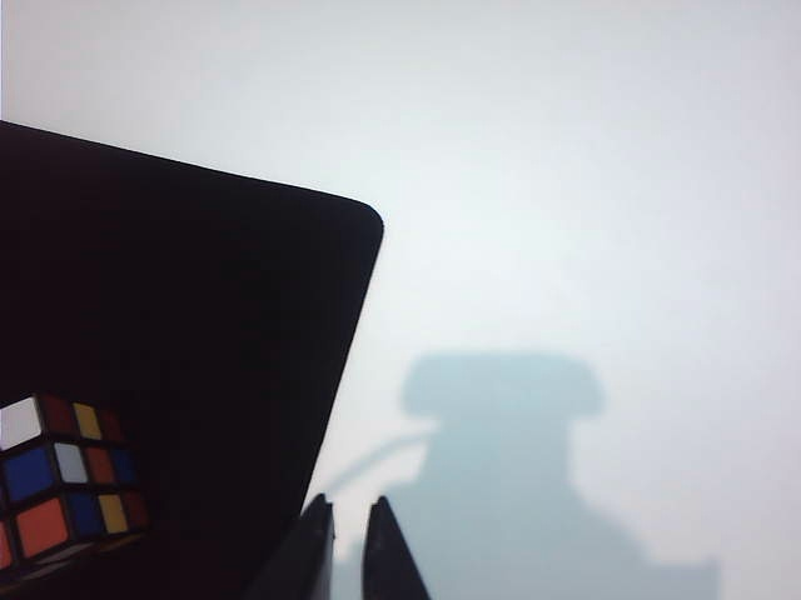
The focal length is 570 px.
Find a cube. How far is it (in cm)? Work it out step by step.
Position in the image: (70, 496)
Opposite edges: (74, 403), (74, 560)
Size in pixels = 560 − 403 = 157 px
Real size ≈ 5.8 cm
Distance from the camera = focal length × real size / size in pixels = 570 × 5.8 / 157 = 21.1 cm
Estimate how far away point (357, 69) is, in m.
0.322
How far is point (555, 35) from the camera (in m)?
0.326
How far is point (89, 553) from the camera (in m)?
0.220
